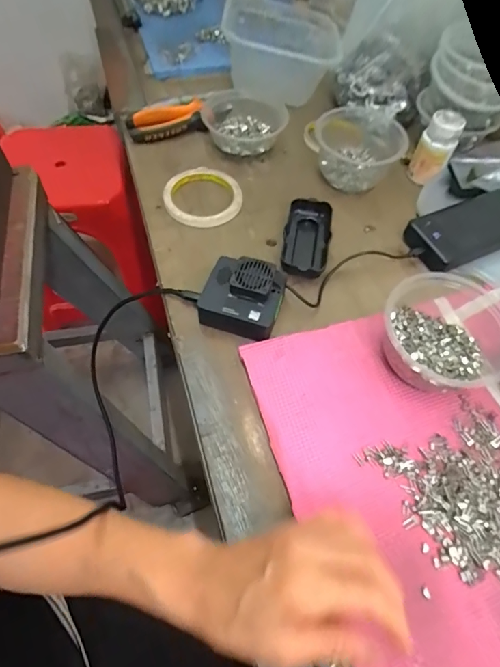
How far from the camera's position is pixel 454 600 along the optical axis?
1.010 ft

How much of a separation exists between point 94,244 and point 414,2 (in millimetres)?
733

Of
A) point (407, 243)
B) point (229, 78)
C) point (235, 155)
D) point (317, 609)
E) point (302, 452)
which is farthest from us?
point (229, 78)

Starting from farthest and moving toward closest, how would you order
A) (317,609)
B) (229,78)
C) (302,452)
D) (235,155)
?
(229,78) > (235,155) > (302,452) > (317,609)

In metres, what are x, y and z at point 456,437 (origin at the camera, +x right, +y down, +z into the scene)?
(0.186, 0.093, 0.372)

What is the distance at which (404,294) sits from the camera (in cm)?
39.1

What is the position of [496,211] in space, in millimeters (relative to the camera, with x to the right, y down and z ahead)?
(285, -141, 477)

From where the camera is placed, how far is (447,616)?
30.2cm

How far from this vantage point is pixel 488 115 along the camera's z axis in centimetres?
53.7

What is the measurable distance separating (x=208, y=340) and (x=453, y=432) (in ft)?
0.814

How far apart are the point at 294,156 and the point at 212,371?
343 millimetres

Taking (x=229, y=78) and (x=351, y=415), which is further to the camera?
(x=229, y=78)

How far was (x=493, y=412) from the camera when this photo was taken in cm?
38.7

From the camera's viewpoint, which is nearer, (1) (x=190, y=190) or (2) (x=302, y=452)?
(2) (x=302, y=452)

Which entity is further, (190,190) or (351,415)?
(190,190)

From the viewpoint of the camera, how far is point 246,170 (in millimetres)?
557

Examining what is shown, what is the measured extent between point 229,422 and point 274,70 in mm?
602

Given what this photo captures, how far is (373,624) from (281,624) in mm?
53

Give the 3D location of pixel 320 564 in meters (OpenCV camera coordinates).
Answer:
(0.042, 0.137, 0.244)

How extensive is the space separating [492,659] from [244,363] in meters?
0.289

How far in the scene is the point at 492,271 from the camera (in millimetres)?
488

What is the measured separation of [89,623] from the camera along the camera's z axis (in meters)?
0.478

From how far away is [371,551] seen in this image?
264 millimetres
